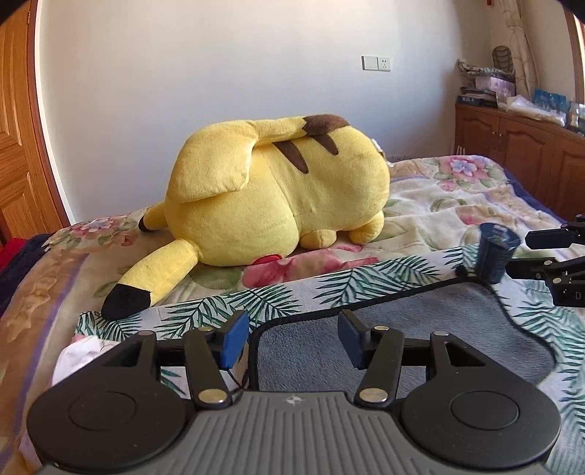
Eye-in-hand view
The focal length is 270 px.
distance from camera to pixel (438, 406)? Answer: Approximately 0.052 metres.
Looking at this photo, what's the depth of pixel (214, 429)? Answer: 0.047 metres or so.
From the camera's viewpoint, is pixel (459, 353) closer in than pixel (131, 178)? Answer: yes
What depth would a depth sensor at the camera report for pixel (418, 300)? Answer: Pixel (418, 300) sits about 0.290 metres away.
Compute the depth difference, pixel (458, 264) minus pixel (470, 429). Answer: It's 0.310 metres farther away.
